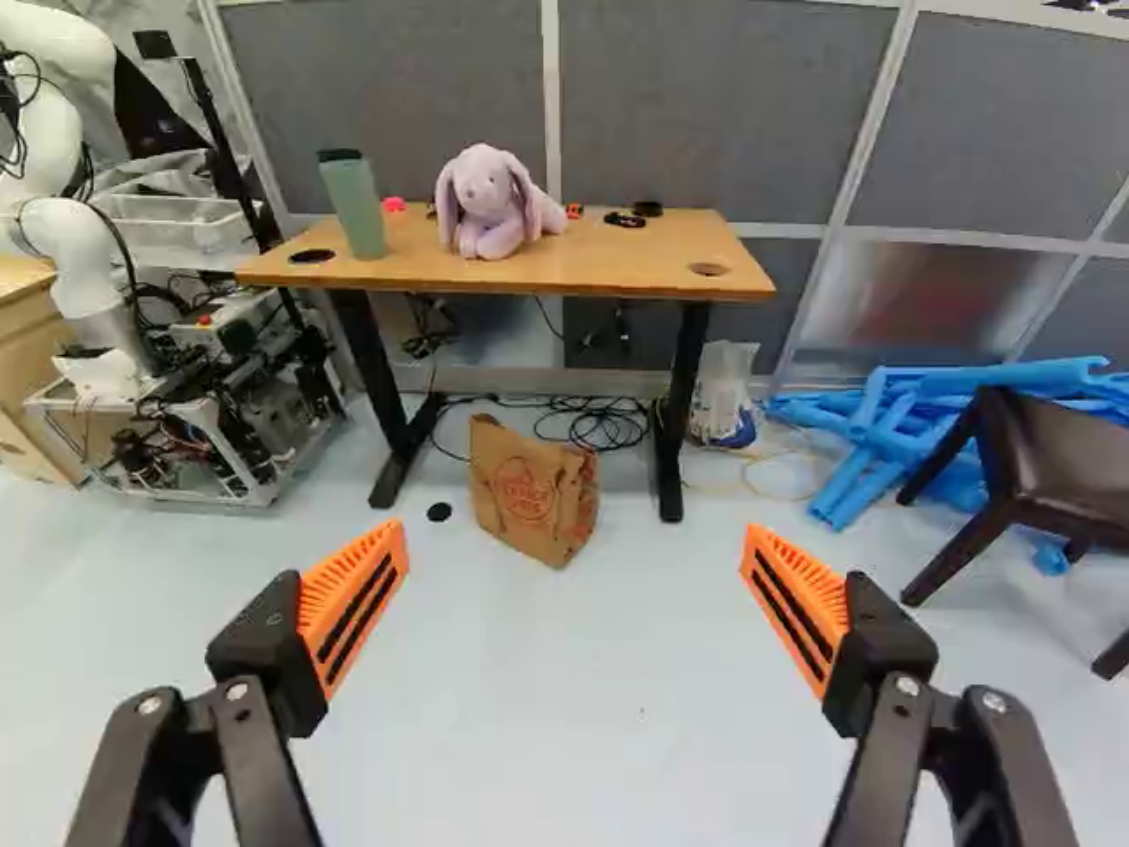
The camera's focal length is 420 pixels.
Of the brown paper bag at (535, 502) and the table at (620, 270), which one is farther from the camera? the brown paper bag
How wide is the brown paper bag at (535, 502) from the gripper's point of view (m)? around 0.364 m
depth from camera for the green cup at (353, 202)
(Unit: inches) around 30.6 in
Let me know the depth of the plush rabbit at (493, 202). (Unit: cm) around 80.7 cm
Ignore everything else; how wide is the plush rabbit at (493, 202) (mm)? around 204 mm
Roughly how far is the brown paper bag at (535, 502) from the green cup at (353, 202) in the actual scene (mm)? around 743 mm
